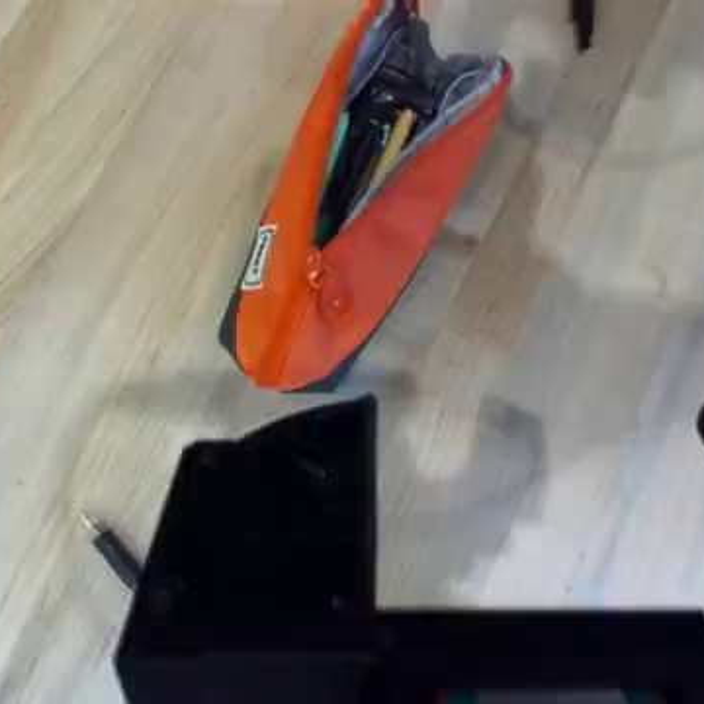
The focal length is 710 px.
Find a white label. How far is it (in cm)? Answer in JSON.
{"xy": [253, 282], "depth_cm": 39.0}
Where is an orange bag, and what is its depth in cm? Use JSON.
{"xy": [321, 284], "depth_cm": 34.4}
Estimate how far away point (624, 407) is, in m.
0.452
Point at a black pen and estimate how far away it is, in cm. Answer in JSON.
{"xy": [108, 546], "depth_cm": 39.8}
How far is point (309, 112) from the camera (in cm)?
36.0
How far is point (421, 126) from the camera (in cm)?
43.1
